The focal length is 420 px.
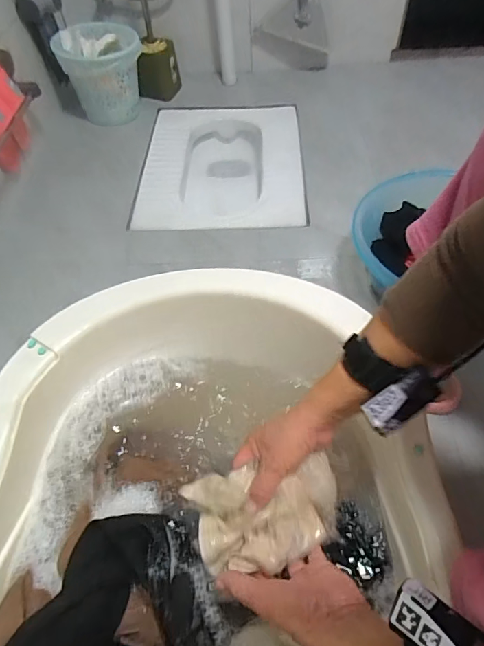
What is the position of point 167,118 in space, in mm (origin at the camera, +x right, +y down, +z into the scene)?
(-231, -650, 1325)

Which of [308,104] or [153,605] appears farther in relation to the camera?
[308,104]

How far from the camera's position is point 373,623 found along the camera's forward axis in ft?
1.116

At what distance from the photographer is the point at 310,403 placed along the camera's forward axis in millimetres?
451

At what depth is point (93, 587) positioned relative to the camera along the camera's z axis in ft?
1.503

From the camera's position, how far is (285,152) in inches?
46.40

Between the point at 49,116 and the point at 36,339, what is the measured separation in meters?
0.853

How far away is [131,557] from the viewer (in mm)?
483

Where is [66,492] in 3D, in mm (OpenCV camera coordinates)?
(-216, 208, 545)

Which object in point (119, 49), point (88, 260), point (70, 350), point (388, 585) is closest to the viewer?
point (388, 585)

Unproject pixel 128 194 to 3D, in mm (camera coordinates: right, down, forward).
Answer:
(-300, -349, 1136)

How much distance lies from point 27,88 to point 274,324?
0.915 m

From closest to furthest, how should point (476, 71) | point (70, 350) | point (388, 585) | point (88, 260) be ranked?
point (388, 585) < point (70, 350) < point (88, 260) < point (476, 71)

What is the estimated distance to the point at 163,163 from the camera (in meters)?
1.197

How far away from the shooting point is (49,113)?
3.820 ft

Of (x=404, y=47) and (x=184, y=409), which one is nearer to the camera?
(x=184, y=409)

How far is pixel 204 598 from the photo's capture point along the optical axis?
0.466 meters

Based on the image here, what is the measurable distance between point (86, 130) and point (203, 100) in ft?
1.334

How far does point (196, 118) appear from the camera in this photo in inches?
52.80

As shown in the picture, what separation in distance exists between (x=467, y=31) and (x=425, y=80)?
35.0 centimetres

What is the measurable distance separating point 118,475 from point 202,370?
18.4cm

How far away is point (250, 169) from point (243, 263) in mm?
542

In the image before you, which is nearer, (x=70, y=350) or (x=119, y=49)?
(x=70, y=350)
